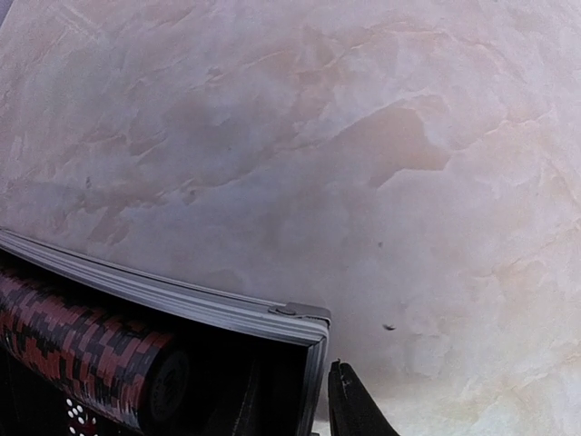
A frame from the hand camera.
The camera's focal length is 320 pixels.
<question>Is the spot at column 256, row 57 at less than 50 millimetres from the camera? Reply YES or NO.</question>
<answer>NO</answer>
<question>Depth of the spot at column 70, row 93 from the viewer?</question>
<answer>14 centimetres</answer>
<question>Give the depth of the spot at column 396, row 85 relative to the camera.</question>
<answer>11 centimetres</answer>
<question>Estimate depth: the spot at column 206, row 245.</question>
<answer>12 centimetres</answer>
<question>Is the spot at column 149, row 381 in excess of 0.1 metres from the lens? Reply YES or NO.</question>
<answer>NO</answer>
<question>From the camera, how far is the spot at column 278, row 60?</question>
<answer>12 centimetres</answer>
